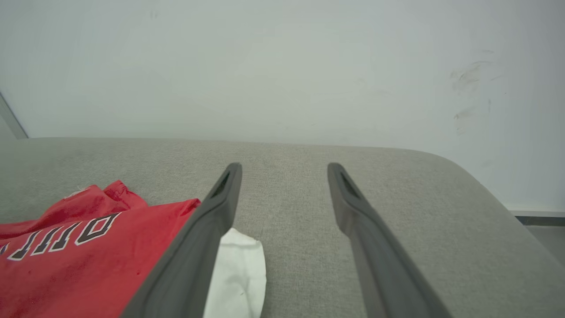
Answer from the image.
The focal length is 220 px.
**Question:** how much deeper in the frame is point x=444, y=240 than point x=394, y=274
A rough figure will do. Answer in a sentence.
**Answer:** My estimate is 7 inches.

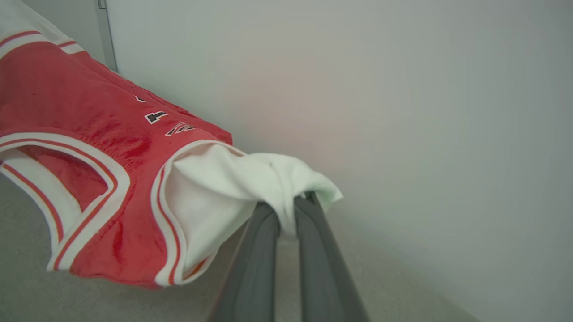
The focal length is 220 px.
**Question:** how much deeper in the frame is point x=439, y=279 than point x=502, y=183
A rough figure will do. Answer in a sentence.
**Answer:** My estimate is 5 inches.

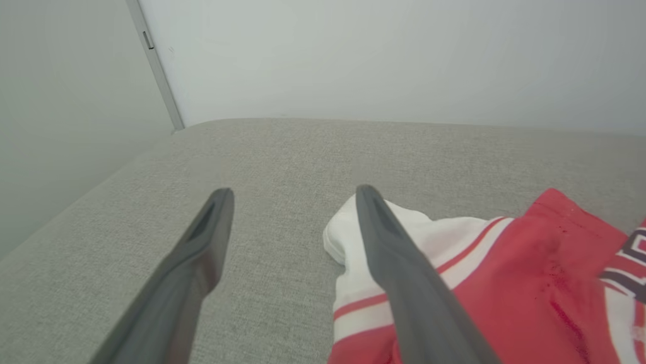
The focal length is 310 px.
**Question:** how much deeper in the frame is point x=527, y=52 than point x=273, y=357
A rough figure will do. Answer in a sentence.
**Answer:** My estimate is 12 inches.

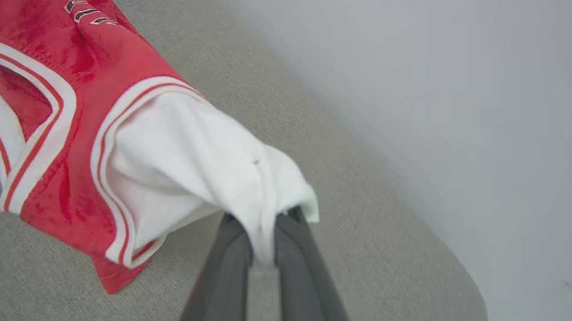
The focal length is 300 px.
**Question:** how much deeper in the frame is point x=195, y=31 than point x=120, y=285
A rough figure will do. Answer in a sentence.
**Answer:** My estimate is 7 inches.

